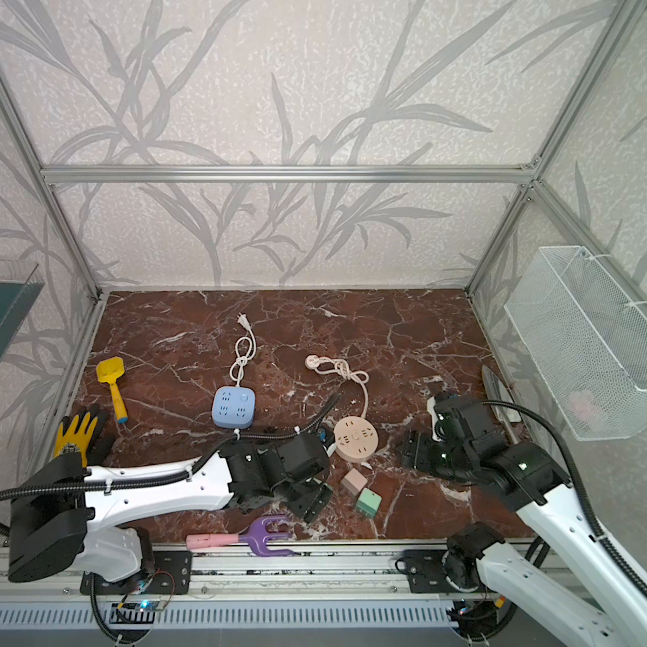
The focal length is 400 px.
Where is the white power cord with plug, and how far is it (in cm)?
(245, 346), 109.6 cm
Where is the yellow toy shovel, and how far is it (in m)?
(109, 370), 1.028 m
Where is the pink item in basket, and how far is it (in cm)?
(579, 401), 76.1 cm
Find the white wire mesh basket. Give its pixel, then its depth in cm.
(601, 384), 78.2 cm
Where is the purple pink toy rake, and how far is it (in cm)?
(257, 536), 78.2 cm
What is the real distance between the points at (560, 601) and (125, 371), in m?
0.95
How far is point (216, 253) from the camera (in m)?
1.19
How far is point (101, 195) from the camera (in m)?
1.03
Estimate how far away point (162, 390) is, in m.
1.02
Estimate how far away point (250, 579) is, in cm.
75.2
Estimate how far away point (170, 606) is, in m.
0.72
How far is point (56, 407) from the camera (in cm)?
103.2
